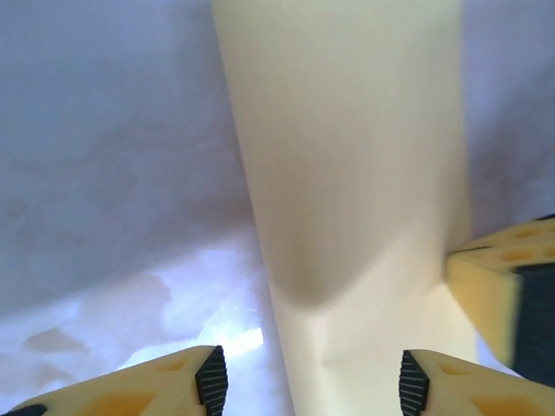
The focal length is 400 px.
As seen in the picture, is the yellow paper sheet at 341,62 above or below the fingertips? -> Above.
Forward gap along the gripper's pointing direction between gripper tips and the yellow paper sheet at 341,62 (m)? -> About 0.066 metres.
